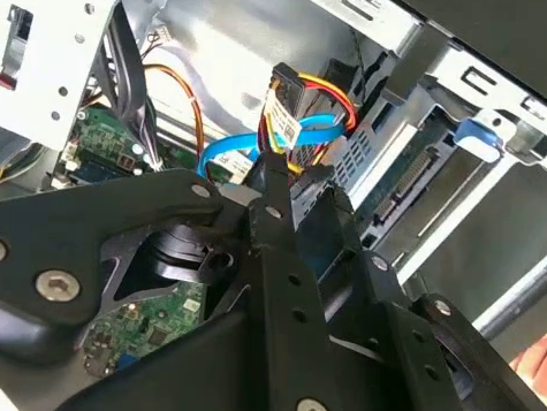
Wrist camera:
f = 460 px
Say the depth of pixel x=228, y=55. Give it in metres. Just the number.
0.312
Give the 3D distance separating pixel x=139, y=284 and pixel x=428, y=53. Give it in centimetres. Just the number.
11.3
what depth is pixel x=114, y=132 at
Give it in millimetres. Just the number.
323
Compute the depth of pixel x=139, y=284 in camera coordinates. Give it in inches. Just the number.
4.0
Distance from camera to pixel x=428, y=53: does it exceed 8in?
No.
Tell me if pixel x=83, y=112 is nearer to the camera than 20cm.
No.
